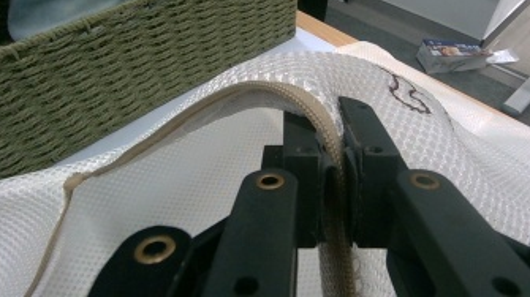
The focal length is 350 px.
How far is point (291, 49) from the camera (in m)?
0.454
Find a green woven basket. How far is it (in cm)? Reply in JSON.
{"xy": [57, 87], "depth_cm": 28.0}
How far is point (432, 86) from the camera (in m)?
0.396
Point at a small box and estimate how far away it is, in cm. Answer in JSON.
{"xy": [443, 56], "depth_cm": 144.0}
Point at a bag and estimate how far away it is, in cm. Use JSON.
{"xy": [49, 220], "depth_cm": 22.3}
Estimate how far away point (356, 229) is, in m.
0.076
